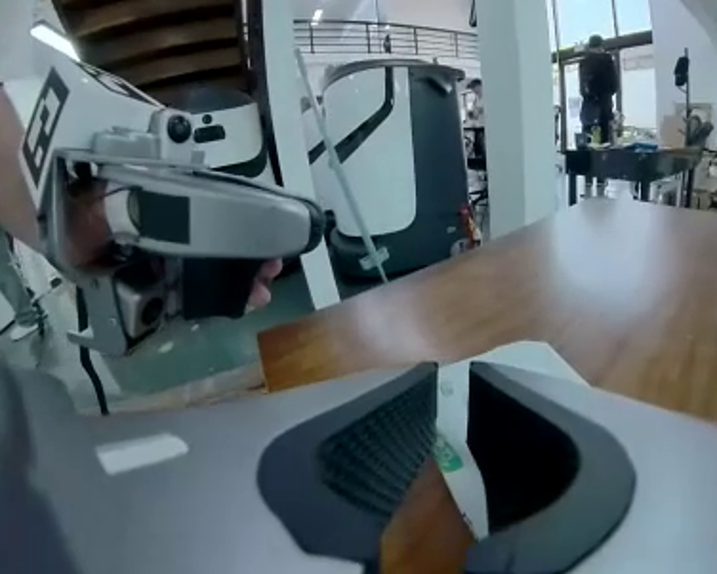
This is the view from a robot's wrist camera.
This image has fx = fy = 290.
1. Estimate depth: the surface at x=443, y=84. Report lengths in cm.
111.9 centimetres.
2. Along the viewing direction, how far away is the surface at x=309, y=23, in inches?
197.1 inches.
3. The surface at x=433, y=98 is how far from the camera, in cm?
114.0 centimetres.
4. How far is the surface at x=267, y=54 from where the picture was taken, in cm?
76.1 centimetres.
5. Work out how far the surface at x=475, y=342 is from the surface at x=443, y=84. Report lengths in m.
1.325 metres.
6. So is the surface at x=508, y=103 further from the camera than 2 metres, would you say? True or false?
False.
